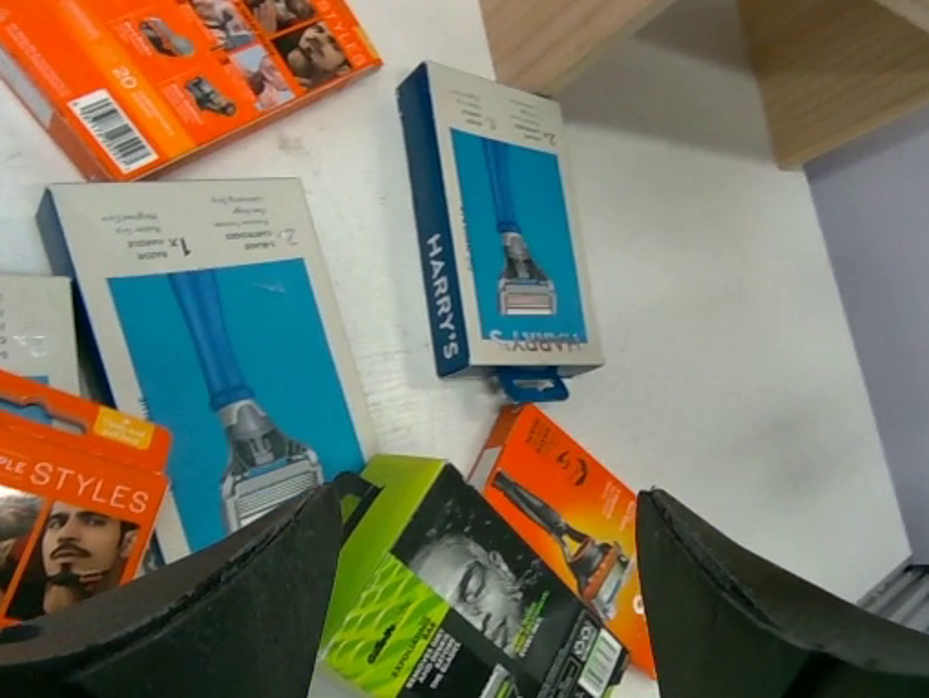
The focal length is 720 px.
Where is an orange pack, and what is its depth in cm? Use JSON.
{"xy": [568, 508], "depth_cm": 44.5}
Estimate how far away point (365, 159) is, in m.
0.425
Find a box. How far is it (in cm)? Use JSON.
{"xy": [143, 70], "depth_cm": 32.5}
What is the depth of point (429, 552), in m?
0.304
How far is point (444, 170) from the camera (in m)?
0.418
